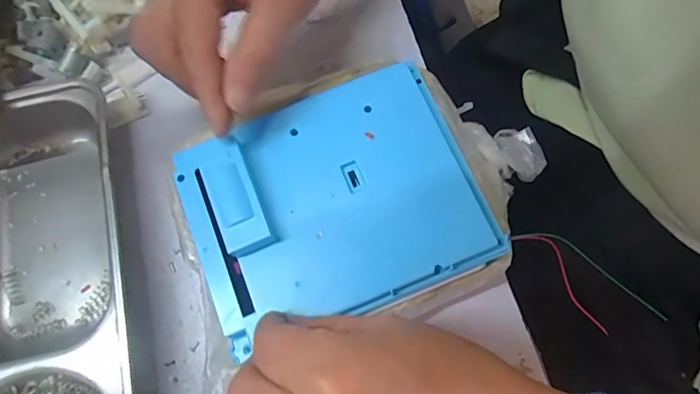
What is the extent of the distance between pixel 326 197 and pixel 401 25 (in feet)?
0.57

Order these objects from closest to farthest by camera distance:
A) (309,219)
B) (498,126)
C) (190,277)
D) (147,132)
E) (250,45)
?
(250,45) < (309,219) < (190,277) < (147,132) < (498,126)

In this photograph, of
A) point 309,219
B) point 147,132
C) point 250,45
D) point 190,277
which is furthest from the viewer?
point 147,132

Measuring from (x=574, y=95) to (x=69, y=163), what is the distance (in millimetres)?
370

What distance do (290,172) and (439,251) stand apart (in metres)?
0.09

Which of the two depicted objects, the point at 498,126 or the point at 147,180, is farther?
the point at 498,126

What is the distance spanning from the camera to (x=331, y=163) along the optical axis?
0.26 meters

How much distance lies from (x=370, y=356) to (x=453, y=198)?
0.11 meters

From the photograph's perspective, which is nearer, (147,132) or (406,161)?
(406,161)

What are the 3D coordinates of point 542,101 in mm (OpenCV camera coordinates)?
(152, -75, 365)

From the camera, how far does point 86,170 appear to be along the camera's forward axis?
0.33 meters

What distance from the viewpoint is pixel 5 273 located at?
0.30 m

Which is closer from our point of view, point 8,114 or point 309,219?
point 309,219

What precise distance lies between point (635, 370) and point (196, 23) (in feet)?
1.32

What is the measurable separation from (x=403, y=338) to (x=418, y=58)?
0.787 ft

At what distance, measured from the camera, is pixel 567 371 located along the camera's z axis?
1.237ft

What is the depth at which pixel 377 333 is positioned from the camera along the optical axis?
0.17 m

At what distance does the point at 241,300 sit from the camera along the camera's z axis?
0.24m

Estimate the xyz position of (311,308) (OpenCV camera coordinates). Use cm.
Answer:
(-2.0, 5.7, 23.8)

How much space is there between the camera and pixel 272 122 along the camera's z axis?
0.27 meters

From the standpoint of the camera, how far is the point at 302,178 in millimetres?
257

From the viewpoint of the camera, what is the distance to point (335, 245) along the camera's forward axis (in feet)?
0.81

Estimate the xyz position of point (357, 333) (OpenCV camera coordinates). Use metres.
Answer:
(0.003, 0.051, 0.174)
